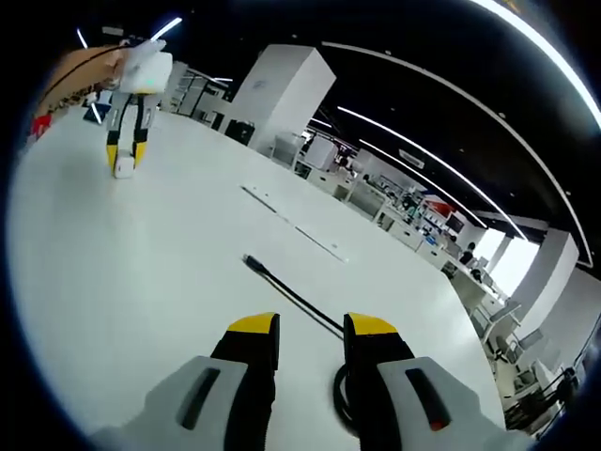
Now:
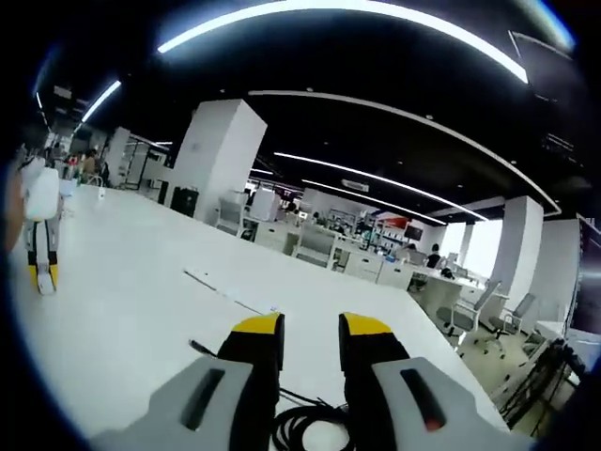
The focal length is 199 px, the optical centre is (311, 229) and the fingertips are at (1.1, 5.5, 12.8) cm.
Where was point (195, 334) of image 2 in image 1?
[252, 251]
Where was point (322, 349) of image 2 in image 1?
[373, 296]
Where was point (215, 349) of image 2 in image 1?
[274, 272]
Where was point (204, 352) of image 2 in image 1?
[260, 271]
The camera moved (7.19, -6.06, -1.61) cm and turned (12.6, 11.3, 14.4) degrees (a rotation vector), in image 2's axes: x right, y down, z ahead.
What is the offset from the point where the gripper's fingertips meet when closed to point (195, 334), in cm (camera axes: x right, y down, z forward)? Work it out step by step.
In image 1: (252, 251)
Lens distortion: too large to triangulate
Estimated depth ≈ 24.0 cm
Right of the camera ≈ -18.3 cm
Down from the camera ≈ 16.7 cm
Offset = (right, down, depth) - fingertips = (-18.3, 16.7, 24.0) - (1.1, 5.5, 12.8) = (-19.4, 11.2, 11.2) cm
Between the fingers? no
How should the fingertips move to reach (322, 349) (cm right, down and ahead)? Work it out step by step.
In image 1: (373, 296)
Lens distortion: too large to triangulate
Estimated depth ≈ 31.9 cm
Right of the camera ≈ 2.0 cm
Down from the camera ≈ 22.5 cm
Offset = (right, down, depth) - fingertips = (2.0, 22.5, 31.9) - (1.1, 5.5, 12.8) = (0.9, 17.0, 19.1) cm
Between the fingers? no
